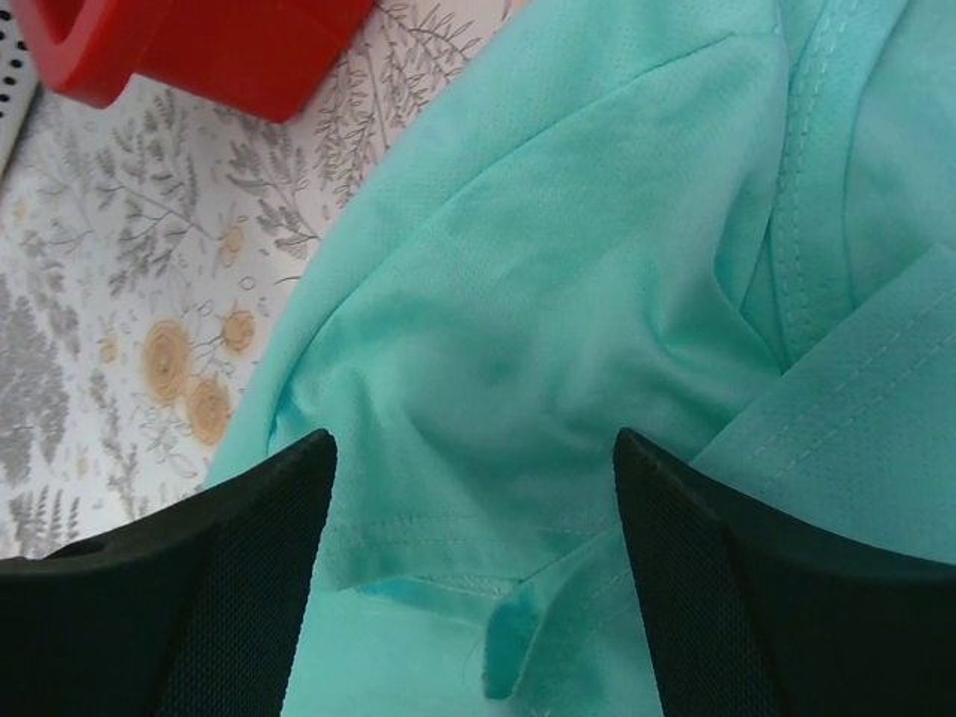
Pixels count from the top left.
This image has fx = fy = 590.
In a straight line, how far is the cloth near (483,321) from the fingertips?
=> 3 centimeters
